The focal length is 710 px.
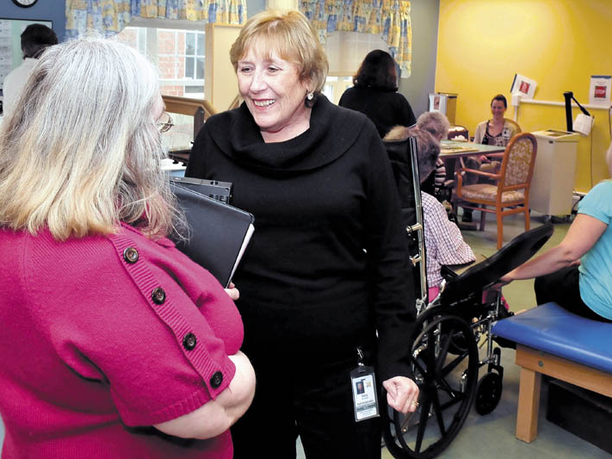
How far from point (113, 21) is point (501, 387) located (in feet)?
15.0

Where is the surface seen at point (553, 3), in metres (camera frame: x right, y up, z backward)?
(2.89, 2.64, -8.36)

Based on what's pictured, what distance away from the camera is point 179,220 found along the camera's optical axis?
1.19 meters

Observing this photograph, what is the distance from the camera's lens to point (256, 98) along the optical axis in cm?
159

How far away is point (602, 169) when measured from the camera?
26.3ft

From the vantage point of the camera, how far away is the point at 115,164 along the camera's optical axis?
0.95m

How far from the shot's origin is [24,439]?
3.28 feet

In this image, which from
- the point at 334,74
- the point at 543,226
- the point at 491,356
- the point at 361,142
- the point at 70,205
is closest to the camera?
the point at 70,205

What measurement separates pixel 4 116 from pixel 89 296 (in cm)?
34

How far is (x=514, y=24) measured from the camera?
8.76m

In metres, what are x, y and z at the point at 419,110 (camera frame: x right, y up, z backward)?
(1.52, 1.59, -9.53)

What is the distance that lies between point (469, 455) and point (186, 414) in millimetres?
2124

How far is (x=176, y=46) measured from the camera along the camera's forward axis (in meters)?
7.19

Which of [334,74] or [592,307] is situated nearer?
[592,307]

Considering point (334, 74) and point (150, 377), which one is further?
point (334, 74)

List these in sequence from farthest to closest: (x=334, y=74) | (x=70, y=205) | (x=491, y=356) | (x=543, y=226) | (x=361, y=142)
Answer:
(x=334, y=74), (x=491, y=356), (x=543, y=226), (x=361, y=142), (x=70, y=205)

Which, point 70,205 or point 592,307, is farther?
point 592,307

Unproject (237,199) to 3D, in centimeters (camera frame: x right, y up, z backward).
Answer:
(-15, 7, -156)

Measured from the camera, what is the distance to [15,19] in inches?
228

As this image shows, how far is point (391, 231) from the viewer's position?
1618 millimetres

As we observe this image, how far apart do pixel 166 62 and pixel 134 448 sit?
21.6 feet

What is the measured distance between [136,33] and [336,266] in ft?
19.7

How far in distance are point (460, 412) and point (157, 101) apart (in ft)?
7.33
